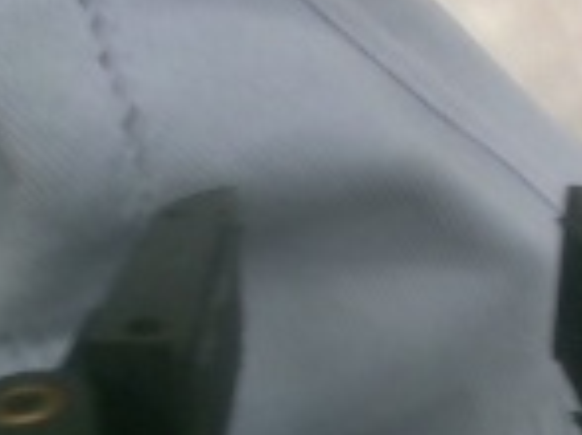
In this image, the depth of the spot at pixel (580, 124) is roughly 0.23 metres.
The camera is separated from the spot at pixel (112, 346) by 0.07 metres.
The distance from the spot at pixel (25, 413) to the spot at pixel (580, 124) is 0.19 metres.
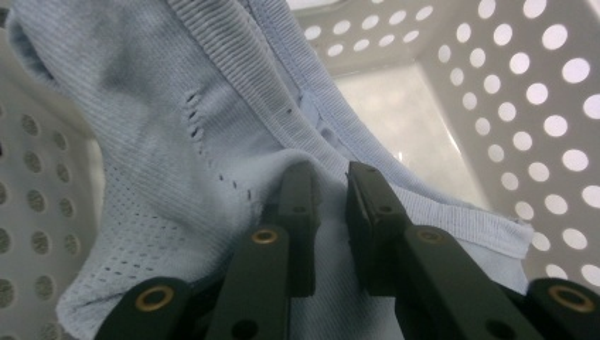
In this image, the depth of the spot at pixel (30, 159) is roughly 0.11 metres.
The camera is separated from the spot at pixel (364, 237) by 0.08 metres.
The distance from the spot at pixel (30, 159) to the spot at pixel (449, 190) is 0.19 metres.
